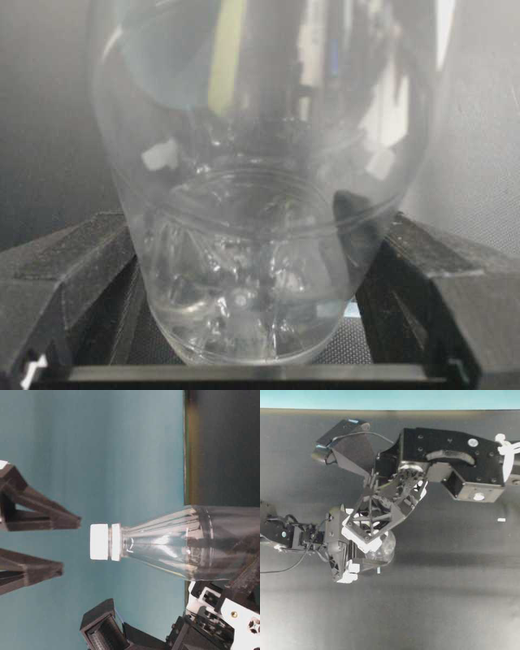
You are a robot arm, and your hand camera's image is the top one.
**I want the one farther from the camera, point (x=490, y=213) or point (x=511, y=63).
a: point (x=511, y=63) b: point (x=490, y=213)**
a

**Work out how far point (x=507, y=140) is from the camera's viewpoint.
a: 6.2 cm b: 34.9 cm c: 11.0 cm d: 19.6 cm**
d

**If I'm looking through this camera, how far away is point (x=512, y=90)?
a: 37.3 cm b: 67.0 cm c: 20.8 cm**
c

